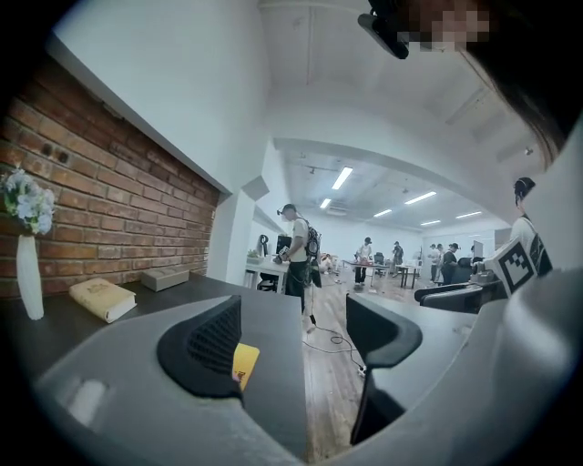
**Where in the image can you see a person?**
<294, 256>

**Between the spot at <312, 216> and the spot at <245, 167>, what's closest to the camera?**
The spot at <245, 167>

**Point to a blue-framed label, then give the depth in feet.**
Not in frame

